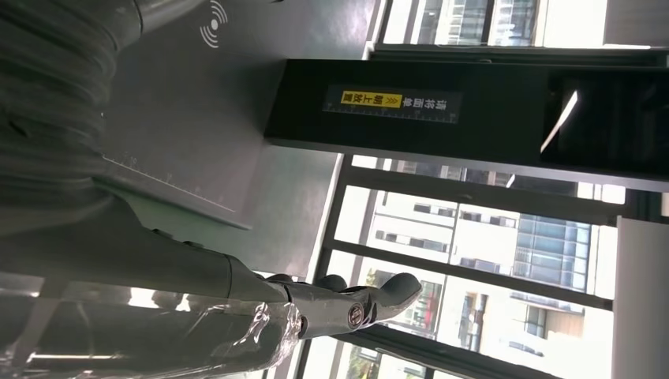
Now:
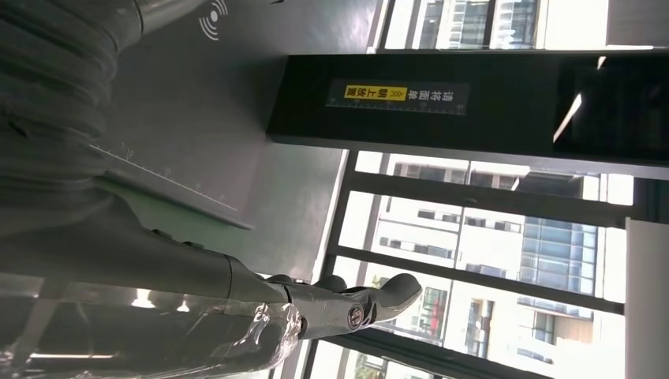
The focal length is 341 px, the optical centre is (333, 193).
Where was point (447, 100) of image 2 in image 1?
[441, 108]
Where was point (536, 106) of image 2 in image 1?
[525, 117]
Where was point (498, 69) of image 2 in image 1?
[490, 79]
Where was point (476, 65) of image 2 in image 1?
[469, 75]
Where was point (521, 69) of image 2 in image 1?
[512, 79]
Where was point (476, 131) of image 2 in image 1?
[468, 139]
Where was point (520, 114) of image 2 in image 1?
[509, 124]
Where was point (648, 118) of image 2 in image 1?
[630, 131]
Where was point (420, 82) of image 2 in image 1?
[415, 90]
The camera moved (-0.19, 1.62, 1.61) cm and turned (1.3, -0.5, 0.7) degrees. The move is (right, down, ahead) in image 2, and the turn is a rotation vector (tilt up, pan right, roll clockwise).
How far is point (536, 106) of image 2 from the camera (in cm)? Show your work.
In image 1: (525, 117)
Lens distortion: small
Corrected for the turn = (525, 117) rotated by (-1.3, 0.5, -0.7) degrees = (527, 122)
Disparity in y = 122 − 106 = 16 px
Pixels from centre = 122 − 193 = -71 px
Depth = (focal length × move down − pixels from centre × move ahead) / disparity = (341 × 1.62 − (-71) × 1.61) / 16 = (552.42 − (-114.31)) / 16 = 666.73 / 16 = 41.7 cm
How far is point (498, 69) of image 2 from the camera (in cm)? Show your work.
In image 1: (490, 79)
Lens distortion: small
Corrected for the turn = (490, 79) rotated by (-1.3, 0.5, -0.7) degrees = (491, 85)
Disparity in y = 85 − 69 = 16 px
Pixels from centre = 85 − 193 = -108 px
Depth = (focal length × move down − pixels from centre × move ahead) / disparity = (341 × 1.62 − (-108) × 1.61) / 16 = (552.42 − (-173.88)) / 16 = 726.3 / 16 = 45.4 cm
